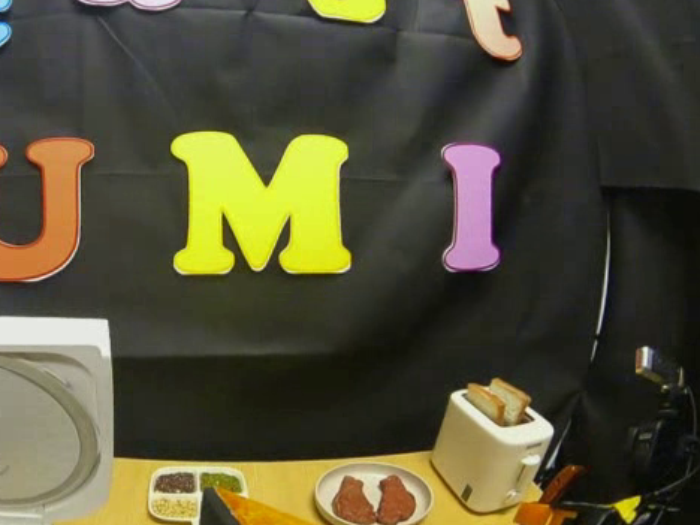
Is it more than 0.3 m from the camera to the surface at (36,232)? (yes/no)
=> yes
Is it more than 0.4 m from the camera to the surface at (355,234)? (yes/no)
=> yes
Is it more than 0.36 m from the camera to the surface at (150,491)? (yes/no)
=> yes
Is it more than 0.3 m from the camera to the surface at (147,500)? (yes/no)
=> yes
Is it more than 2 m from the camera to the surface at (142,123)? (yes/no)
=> no
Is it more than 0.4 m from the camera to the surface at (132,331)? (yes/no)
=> yes
